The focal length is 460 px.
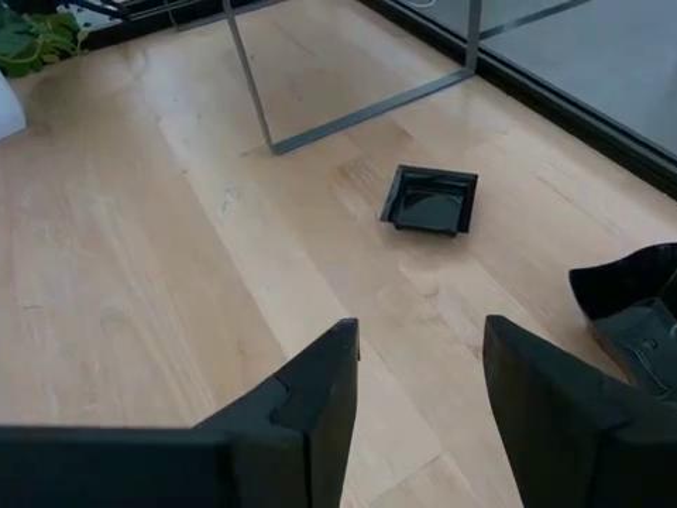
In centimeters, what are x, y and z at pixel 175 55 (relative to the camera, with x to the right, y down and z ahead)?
(-19.3, -23.6, 55.8)

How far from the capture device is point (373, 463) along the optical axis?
0.232 m

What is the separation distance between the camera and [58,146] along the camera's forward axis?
457mm

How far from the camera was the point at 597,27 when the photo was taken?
2.212 m

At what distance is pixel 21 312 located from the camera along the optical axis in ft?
1.069

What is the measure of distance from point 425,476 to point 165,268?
0.225m

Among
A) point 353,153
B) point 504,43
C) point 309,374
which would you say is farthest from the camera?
point 504,43

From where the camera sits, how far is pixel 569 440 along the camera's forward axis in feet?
0.210

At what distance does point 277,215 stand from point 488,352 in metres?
0.278

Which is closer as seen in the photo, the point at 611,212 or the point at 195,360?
the point at 195,360

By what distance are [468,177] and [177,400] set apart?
250 mm

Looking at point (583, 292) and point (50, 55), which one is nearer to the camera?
point (583, 292)

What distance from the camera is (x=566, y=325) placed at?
268 millimetres

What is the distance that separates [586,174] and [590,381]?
1.102 ft

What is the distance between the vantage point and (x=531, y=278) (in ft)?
0.961

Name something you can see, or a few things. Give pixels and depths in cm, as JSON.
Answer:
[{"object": "square plate", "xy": [430, 198], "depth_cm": 34.0}]

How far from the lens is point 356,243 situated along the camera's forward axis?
0.331 meters

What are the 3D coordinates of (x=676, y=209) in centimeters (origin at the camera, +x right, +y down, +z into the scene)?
(25.0, -3.3, 31.7)
